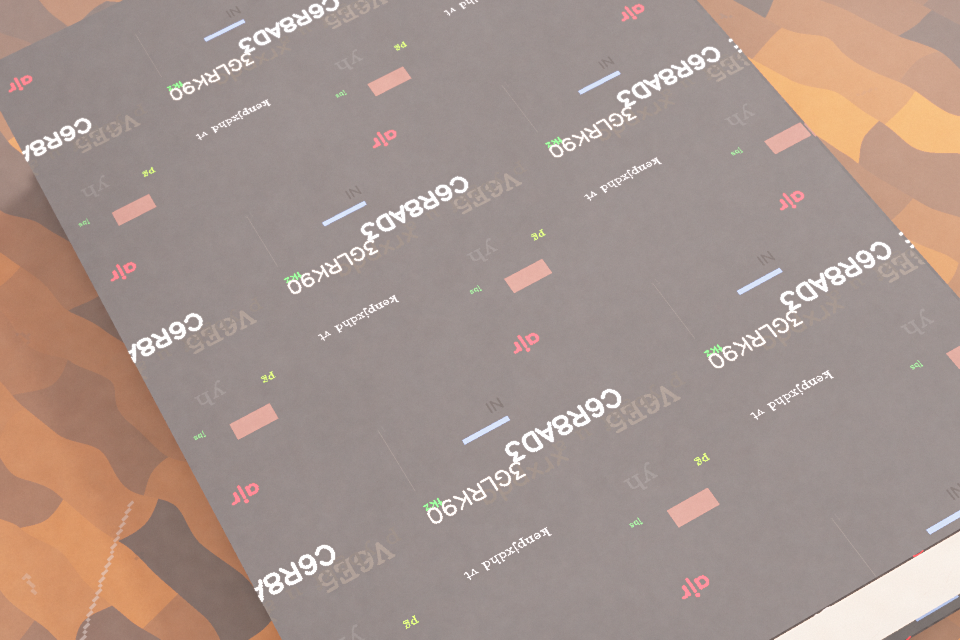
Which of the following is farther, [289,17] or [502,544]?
[289,17]

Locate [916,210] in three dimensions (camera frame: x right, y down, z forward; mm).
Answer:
(83, -21, 359)

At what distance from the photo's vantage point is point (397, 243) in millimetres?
330

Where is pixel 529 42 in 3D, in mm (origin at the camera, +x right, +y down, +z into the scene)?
(9, -51, 351)

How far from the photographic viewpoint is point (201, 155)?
13.65 inches

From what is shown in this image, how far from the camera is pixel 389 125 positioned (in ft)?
1.13

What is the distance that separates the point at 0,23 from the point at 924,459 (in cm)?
23.1

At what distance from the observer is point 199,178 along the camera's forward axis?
13.53 inches

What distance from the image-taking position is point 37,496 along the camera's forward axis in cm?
35.0

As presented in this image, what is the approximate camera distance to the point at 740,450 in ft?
0.98

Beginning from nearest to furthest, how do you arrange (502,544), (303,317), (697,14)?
(502,544)
(303,317)
(697,14)

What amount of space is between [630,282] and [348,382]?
1.98 inches

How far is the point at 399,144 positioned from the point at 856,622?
0.12 m

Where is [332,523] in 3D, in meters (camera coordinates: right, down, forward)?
(-0.023, 0.032, 0.301)

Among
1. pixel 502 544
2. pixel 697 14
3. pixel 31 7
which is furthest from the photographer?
pixel 31 7

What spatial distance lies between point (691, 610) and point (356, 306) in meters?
0.08

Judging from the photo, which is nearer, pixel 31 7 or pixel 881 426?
pixel 881 426

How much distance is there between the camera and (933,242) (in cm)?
35.5

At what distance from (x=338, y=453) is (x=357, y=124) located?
0.07 m

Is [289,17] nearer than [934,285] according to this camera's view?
No

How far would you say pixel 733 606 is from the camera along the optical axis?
0.934ft

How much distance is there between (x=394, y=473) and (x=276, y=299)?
0.04 metres

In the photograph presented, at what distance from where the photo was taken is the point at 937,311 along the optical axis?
0.31 meters
